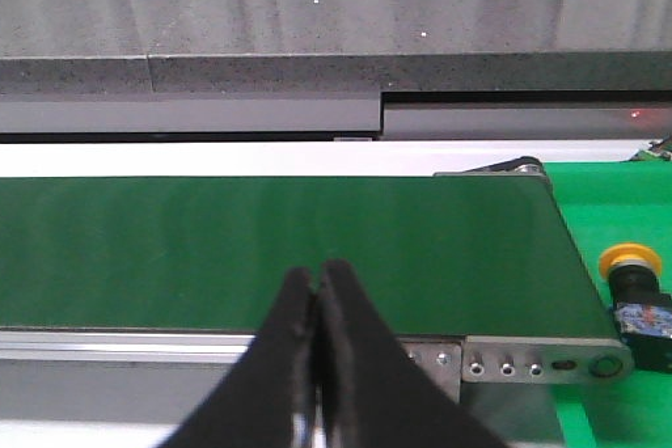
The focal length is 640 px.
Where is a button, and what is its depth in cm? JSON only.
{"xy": [638, 301], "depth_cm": 38.7}
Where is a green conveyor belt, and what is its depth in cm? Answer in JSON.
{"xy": [224, 246], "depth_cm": 39.2}
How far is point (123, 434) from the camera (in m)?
0.362
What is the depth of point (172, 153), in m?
0.634
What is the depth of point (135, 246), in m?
0.396
